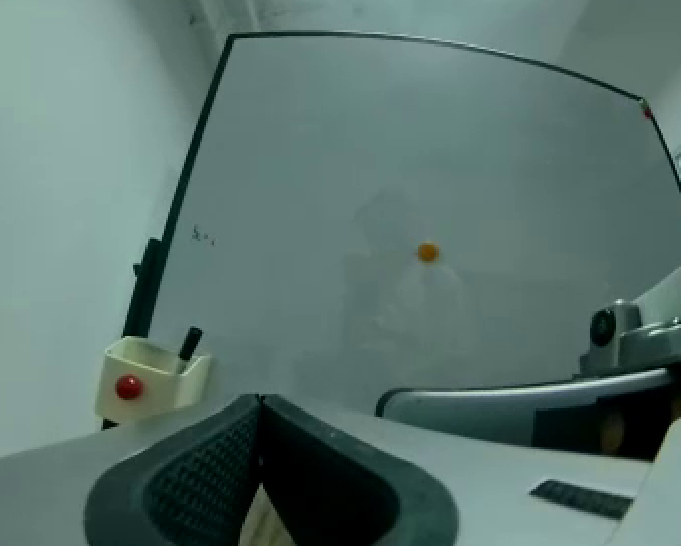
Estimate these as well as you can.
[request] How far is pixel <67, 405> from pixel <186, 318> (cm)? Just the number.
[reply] 189.9
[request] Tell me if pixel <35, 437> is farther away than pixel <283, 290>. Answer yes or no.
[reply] yes
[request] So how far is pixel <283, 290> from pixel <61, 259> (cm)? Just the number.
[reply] 166.6
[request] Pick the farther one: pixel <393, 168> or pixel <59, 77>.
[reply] pixel <59, 77>
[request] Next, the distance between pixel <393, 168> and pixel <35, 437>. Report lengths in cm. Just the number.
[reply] 229.1
